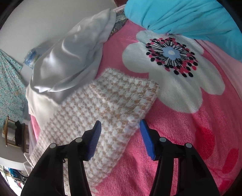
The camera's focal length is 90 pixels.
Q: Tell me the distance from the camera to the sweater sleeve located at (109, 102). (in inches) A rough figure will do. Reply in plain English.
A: In camera coordinates, the sweater sleeve located at (109, 102) has a depth of 6 inches.
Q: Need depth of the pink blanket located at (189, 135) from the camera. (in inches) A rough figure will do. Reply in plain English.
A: The range from the camera to the pink blanket located at (189, 135) is 4 inches.
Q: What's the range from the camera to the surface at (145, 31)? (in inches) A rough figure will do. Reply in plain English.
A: In camera coordinates, the surface at (145, 31) has a depth of 8 inches.
